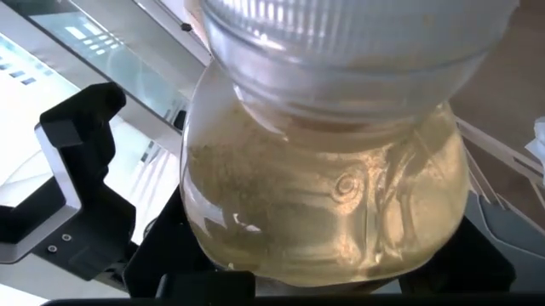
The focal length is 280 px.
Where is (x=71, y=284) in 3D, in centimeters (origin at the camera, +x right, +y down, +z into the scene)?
(-22.1, 14.8, 30.0)

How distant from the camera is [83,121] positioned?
215mm

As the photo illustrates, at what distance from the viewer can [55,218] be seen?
25.8 cm

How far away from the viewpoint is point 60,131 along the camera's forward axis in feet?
0.676

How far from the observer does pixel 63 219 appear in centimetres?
25.6

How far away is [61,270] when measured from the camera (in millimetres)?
286

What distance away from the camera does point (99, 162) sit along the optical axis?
0.254 meters

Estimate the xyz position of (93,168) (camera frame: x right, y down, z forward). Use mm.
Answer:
(-163, 17, 250)

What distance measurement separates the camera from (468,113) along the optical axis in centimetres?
60.7

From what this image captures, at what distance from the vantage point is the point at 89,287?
0.315 meters

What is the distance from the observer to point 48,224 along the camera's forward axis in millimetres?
259
